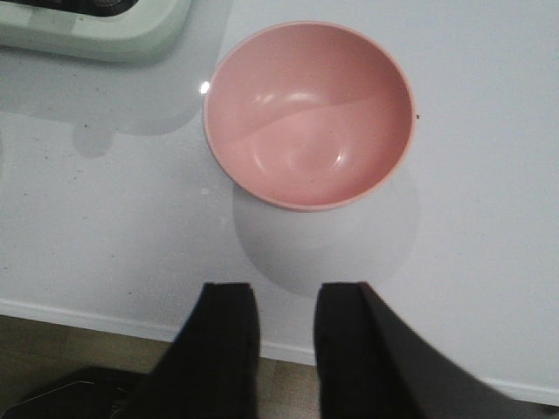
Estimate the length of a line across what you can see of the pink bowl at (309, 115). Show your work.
Real size ≈ 13.7 cm
Opposite edges: (238, 44), (378, 184)
Size in the image = √((378 − 238)² + (184 − 44)²) = 198 px
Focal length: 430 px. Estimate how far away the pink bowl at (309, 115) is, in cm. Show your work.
Depth = focal length × real size ÷ size in the image = 430 × 13.7 ÷ 198 = 29.8 cm
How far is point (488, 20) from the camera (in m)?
0.368
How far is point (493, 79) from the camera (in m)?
0.348
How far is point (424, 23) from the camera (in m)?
0.367
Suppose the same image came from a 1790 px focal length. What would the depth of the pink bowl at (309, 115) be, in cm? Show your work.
Depth = focal length × real size ÷ size in the image = 1790 × 13.7 ÷ 198 = 123.9 cm
